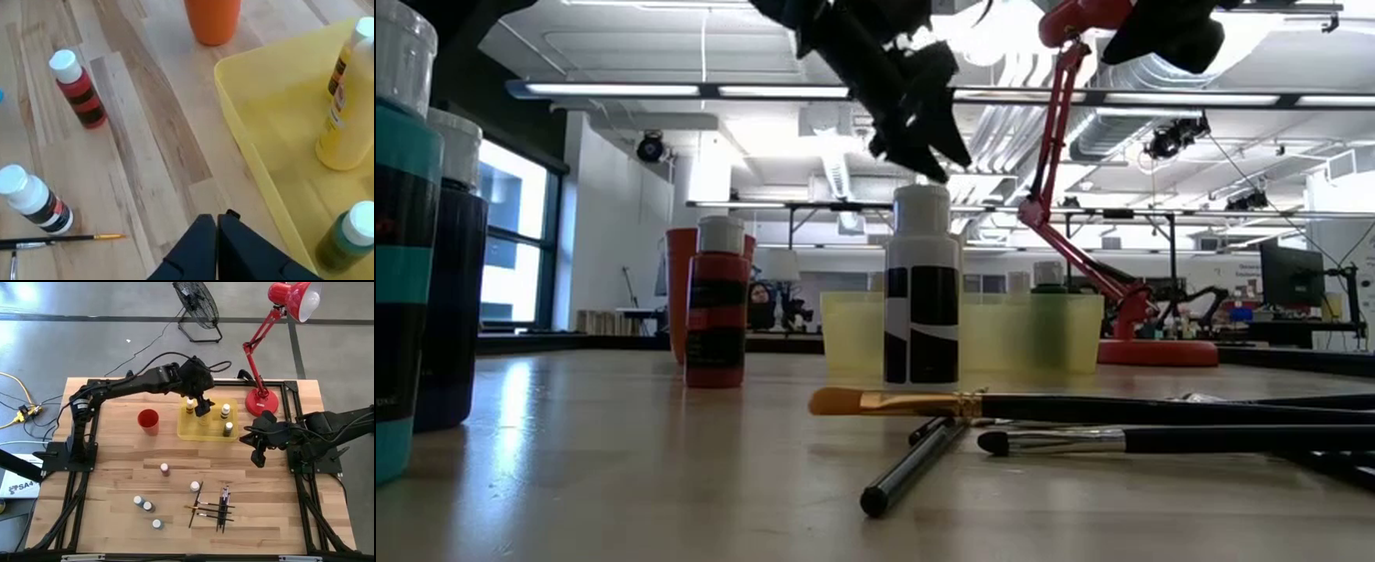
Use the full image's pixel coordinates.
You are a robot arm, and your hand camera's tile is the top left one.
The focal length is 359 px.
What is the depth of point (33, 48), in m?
0.514
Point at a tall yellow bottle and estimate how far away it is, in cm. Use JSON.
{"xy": [366, 95], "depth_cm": 27.1}
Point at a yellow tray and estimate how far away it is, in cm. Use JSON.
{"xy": [267, 132], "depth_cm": 40.5}
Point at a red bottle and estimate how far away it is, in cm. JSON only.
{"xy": [77, 88], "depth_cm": 37.3}
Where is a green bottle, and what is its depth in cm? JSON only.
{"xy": [353, 237], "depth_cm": 25.0}
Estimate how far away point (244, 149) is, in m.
0.368
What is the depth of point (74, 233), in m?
0.371
